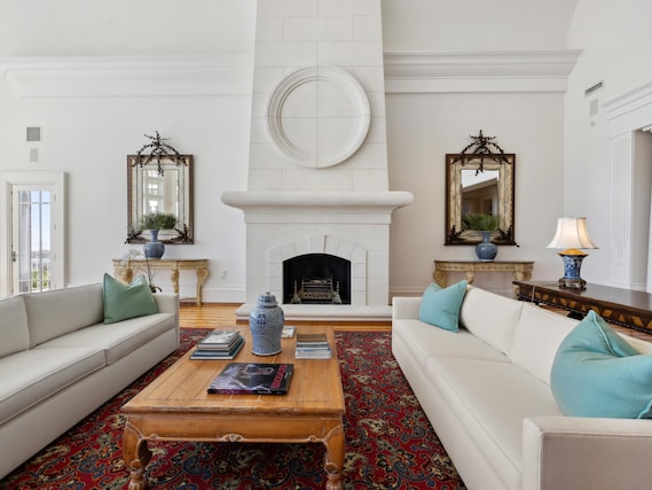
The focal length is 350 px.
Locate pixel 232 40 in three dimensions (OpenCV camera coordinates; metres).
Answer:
(-1.49, -3.22, 5.41)

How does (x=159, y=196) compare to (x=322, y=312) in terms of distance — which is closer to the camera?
(x=322, y=312)

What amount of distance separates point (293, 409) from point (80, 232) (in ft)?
18.6

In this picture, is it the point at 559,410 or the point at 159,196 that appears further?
the point at 159,196

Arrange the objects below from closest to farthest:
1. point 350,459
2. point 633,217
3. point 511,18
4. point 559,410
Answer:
point 559,410, point 350,459, point 633,217, point 511,18

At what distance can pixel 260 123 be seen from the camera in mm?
4820

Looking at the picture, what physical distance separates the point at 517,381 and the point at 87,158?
255 inches

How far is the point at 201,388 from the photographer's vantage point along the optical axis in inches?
66.5

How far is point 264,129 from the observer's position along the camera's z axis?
482 cm

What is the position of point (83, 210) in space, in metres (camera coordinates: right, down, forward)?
(-3.98, -0.56, 5.52)

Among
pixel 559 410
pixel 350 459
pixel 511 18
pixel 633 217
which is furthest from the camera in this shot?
pixel 511 18

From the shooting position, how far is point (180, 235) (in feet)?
18.1

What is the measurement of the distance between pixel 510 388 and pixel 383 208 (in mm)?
3266

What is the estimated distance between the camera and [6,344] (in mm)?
2074

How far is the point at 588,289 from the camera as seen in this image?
3460 millimetres

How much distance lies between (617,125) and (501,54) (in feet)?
6.12

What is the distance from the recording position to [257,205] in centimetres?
469

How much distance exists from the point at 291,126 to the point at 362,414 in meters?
3.82

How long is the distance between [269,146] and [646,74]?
4.56 metres

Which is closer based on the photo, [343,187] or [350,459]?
[350,459]

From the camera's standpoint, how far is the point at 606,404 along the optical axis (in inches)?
47.4

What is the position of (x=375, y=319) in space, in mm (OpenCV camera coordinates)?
(636, 970, 4547)

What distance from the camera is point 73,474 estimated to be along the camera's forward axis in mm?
1634
